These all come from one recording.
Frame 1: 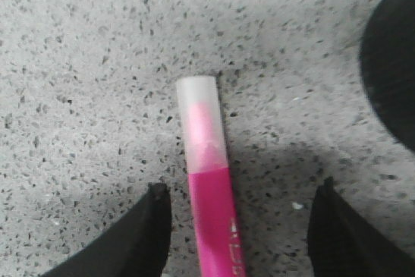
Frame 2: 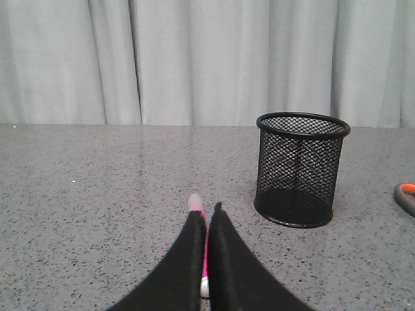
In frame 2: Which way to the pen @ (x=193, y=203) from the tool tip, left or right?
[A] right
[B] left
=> B
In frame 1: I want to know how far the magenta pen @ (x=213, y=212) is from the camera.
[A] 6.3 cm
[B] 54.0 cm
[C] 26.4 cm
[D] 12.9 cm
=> D
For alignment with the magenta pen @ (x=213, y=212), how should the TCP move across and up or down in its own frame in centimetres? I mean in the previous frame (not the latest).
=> 0.9 cm to the left; 0.8 cm down
